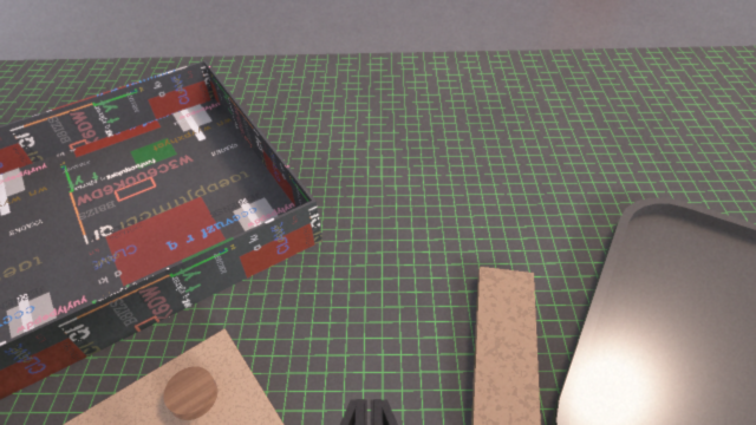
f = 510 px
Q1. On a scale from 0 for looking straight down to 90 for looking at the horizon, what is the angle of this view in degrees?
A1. ~42 degrees

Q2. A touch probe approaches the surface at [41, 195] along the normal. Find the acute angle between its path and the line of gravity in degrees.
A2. ~0 degrees

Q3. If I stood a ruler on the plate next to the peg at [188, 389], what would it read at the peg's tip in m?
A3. ~0.006 m

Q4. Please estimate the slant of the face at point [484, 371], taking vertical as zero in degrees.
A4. ~90 degrees

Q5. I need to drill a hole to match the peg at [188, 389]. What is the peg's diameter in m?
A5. ~0.020 m

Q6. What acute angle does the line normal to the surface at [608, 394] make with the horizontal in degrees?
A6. ~90 degrees

